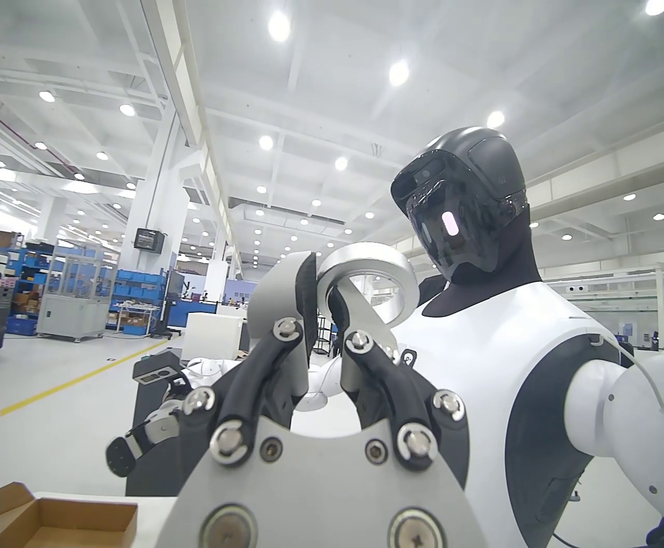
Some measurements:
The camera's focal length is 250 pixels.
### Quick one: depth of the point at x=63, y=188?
The point at x=63, y=188 sits 5.96m from the camera.

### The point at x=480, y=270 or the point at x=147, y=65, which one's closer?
Between the point at x=480, y=270 and the point at x=147, y=65, the nearer to the camera turns out to be the point at x=480, y=270.

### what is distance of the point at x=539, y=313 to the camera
The point at x=539, y=313 has a depth from the camera of 0.28m.

